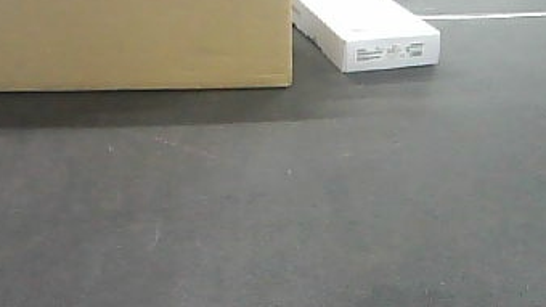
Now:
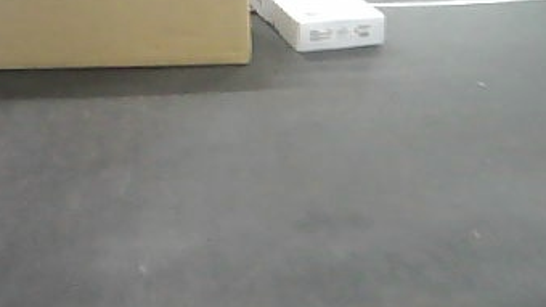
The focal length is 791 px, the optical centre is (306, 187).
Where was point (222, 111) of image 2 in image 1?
[263, 147]
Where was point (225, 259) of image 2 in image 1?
out of view
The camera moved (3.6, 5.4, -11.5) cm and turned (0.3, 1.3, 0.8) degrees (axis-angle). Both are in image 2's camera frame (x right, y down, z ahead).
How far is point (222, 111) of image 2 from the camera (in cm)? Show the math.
Same point in image 1: (263, 147)
Lens distortion: small
Corrected for the turn = (263, 147) rotated by (-0.3, -1.3, -0.8) degrees = (244, 152)
Disparity in y = 152 − 111 = 41 px
Pixels from centre = 152 − 187 = -35 px
Depth = (focal length × move down − pixels from centre × move ahead) / disparity = (791 × 5.4 − (-35) × (-11.5)) / 41 = (4271.4 − 402.5) / 41 = 3868.9 / 41 = 94.4 cm
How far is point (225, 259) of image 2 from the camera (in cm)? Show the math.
Same point in image 1: out of view, so can't triangulate
Estimated depth ≈ 62.6 cm
